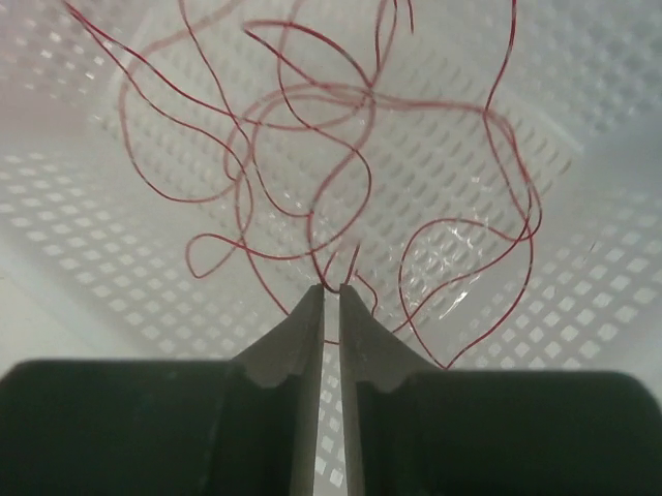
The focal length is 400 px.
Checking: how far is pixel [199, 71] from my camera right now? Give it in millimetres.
Its depth is about 253 millimetres.
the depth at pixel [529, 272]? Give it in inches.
Roughly 9.0 inches.
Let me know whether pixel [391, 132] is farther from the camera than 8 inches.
yes
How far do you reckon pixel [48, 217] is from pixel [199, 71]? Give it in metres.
That's roughly 0.125 metres.
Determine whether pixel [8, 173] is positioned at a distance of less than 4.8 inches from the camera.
no
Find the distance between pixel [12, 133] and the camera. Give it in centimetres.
Roughly 22.6 centimetres from the viewpoint.
